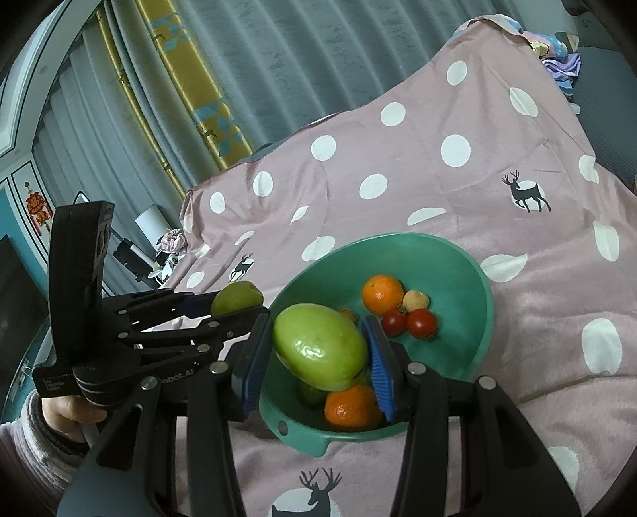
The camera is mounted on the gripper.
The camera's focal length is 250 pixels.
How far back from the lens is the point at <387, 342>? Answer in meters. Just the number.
0.094

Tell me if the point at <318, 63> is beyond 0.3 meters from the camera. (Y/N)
Y

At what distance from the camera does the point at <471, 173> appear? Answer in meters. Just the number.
0.384

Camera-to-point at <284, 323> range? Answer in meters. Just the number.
0.107

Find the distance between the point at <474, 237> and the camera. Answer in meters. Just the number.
0.284

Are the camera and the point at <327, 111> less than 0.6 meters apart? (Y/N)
N

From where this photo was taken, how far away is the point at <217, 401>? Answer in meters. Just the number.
0.061

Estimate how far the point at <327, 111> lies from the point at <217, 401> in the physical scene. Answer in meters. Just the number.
1.057

